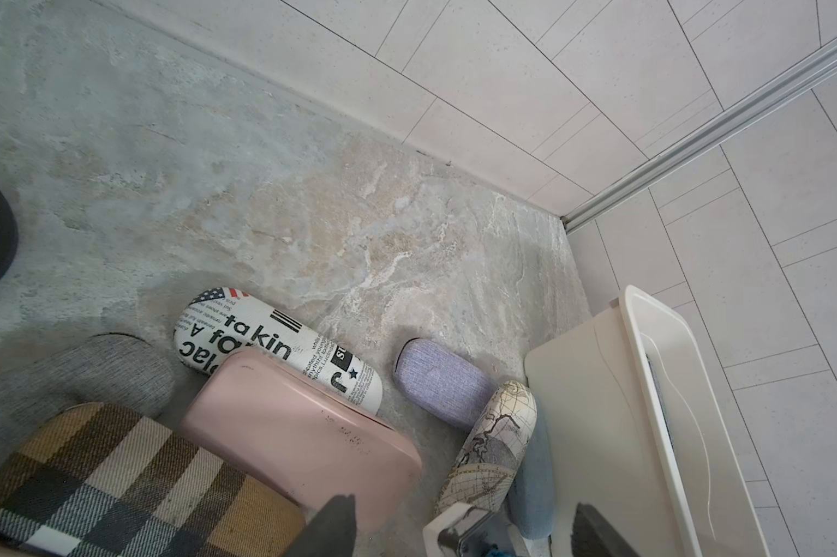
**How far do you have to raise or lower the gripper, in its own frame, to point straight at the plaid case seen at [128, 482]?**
68 millimeters down.

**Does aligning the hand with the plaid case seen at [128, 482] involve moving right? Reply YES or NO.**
NO.

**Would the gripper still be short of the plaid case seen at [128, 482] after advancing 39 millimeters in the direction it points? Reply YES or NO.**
YES.

